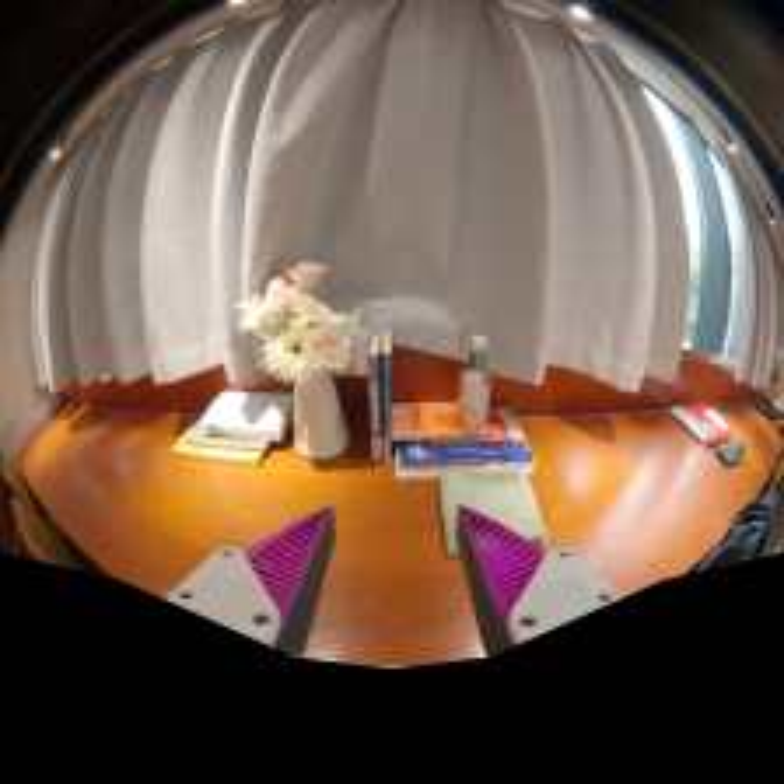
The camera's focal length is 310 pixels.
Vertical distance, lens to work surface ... 42.4 cm
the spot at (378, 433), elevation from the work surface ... 7.5 cm
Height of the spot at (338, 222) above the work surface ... 48.6 cm
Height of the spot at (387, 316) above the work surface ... 26.7 cm
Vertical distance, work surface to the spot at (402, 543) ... 0.0 cm
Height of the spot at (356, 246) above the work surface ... 42.8 cm
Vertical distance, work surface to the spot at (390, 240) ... 43.9 cm
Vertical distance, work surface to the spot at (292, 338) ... 28.0 cm
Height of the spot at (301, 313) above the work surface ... 31.5 cm
